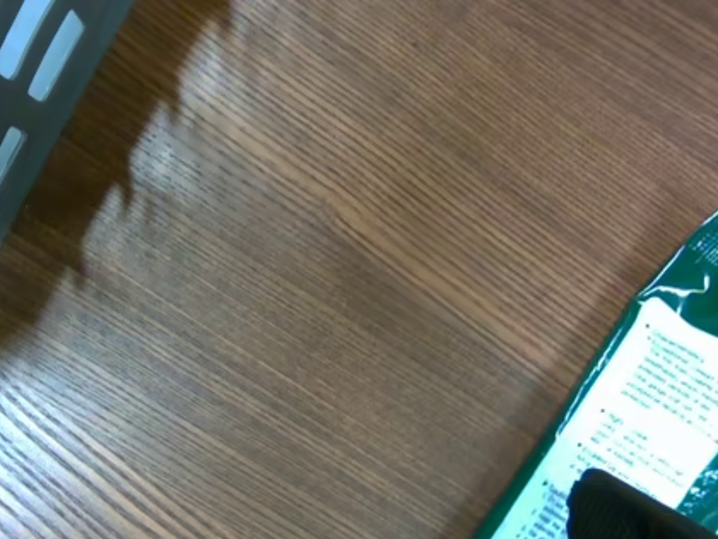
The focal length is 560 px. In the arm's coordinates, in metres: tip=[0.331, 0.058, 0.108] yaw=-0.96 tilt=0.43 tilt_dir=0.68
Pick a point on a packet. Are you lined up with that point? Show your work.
Packet: at (693, 413)
Spot straight below the gripper: (290, 388)
Error right in the image: about 0.142 m
Error up in the image: about -0.006 m
Image right, in the arm's axes = (cos(yaw), sin(yaw)) = (cos(-0.96), sin(-0.96)) = (0.574, -0.819)
Image up, in the arm's axes = (-sin(yaw), cos(yaw)) = (0.819, 0.574)
Move = error right * image right + error up * image up = 0.142 * (0.574, -0.819) + (-0.006) * (0.819, 0.574) = (0.077, -0.120) m
New position = tip + move = (0.331, 0.058) + (0.077, -0.120) = (0.408, -0.062) m
Length of the move = sqrt(0.077^2 + (-0.120)^2) = 0.143 m
Lined up (within 0.02 m)? 0.143 >= 0.02, so no
